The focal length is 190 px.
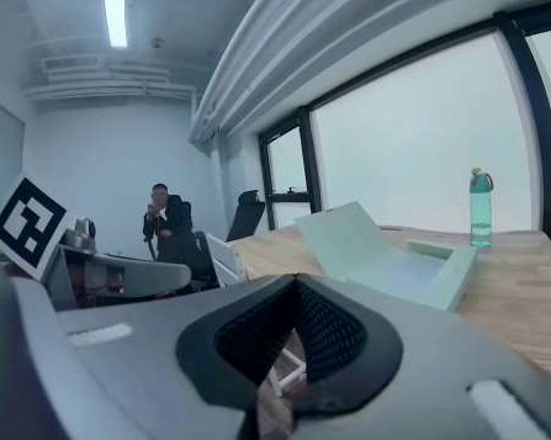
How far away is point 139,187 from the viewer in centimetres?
245.9

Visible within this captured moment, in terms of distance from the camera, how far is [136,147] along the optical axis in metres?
2.345

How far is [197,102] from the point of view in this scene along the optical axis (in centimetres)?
241.2

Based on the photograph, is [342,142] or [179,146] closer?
[342,142]

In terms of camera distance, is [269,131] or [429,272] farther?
[269,131]

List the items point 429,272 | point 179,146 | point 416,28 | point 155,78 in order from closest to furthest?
point 429,272, point 416,28, point 155,78, point 179,146

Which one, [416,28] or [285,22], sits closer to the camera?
[416,28]

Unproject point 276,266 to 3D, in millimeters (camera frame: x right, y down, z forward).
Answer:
(3, 176, 705)

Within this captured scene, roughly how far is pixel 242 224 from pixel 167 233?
84.1cm

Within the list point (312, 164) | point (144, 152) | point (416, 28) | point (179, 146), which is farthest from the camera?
point (179, 146)

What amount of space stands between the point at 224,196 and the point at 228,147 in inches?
29.69

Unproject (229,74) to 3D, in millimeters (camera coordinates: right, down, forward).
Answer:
(-403, -1140, 1197)

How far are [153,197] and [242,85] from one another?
1630mm

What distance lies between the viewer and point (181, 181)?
2.762 m

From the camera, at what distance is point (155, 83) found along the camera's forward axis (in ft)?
6.512

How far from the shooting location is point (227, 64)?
1.041m

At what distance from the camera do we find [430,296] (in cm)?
27.6

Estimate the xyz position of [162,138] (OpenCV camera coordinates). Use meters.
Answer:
(-1.811, -1.187, 2.520)

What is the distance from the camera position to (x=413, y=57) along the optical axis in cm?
65.1

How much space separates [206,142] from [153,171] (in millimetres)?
975

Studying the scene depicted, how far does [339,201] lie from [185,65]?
2957 millimetres

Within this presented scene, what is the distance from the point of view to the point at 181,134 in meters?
2.670

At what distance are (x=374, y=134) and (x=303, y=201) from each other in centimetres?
97.6
